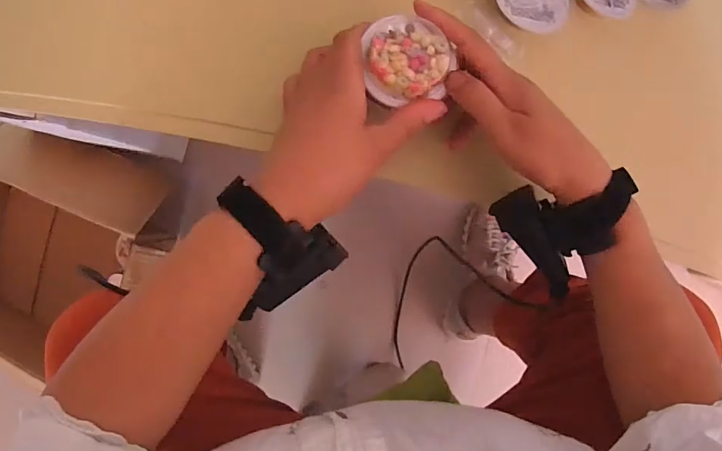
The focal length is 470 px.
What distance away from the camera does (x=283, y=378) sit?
30.03 inches

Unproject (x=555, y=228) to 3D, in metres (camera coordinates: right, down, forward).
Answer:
(0.137, 0.001, 0.312)

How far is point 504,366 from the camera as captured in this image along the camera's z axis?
78.1cm

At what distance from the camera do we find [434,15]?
0.970 ft

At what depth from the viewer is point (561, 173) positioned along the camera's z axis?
28.1 centimetres

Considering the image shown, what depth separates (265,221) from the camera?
0.27m

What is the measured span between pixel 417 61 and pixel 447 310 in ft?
1.78

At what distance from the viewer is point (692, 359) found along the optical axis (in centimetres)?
24.7

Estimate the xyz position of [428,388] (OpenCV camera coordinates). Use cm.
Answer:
(7.6, 17.8, 49.1)

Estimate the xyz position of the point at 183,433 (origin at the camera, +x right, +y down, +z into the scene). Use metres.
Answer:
(-0.145, 0.169, 0.339)

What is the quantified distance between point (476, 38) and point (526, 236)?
14.5 centimetres

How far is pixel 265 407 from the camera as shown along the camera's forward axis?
17.37 inches

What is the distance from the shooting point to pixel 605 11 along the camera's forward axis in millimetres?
355

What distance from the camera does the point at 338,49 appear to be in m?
0.30
